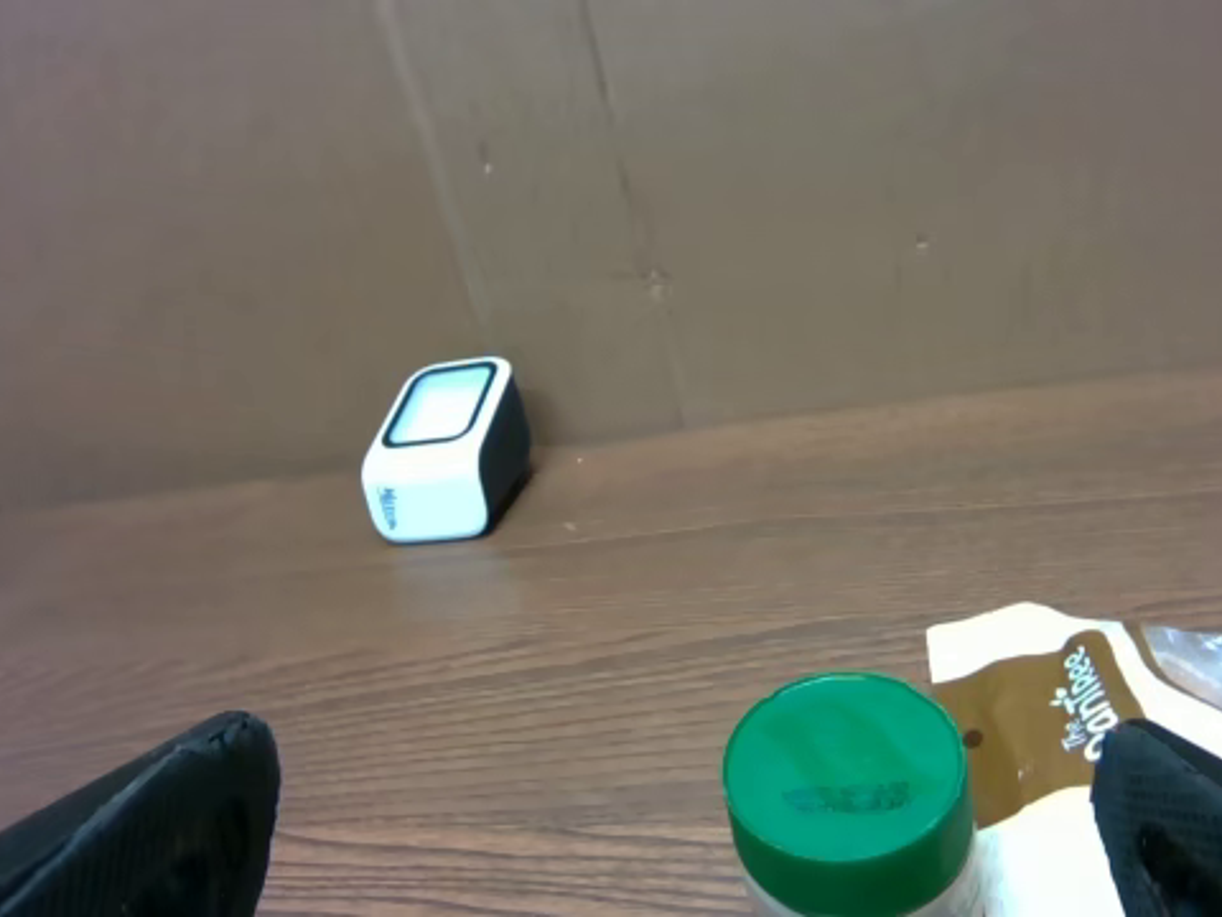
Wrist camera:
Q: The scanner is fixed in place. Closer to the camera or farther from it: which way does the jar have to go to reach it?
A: farther
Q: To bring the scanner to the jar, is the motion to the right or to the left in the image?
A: right
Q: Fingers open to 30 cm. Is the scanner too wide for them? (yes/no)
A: no
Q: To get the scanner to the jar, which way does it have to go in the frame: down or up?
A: down
